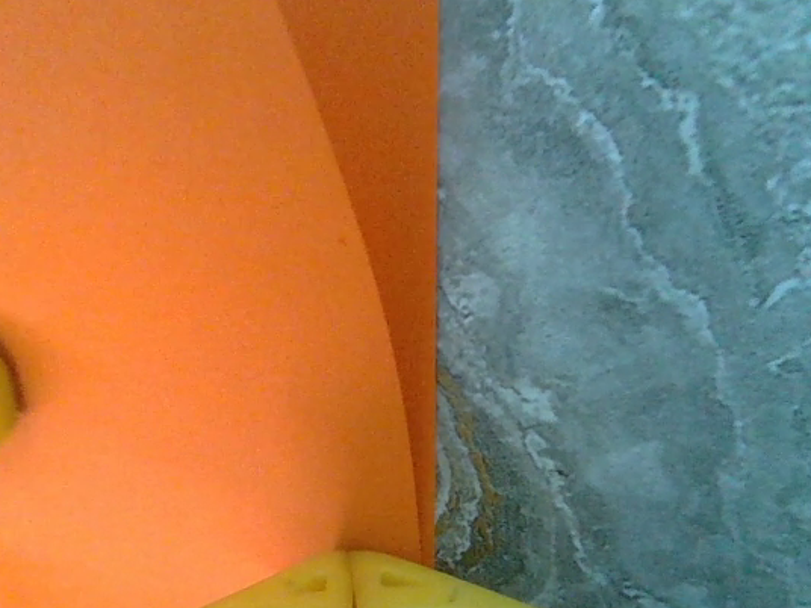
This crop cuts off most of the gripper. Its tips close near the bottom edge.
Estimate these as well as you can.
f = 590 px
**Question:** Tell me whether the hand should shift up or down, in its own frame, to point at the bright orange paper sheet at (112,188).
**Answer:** Up

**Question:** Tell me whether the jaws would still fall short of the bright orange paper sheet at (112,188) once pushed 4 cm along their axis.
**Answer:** No

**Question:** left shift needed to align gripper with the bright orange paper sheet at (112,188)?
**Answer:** Yes

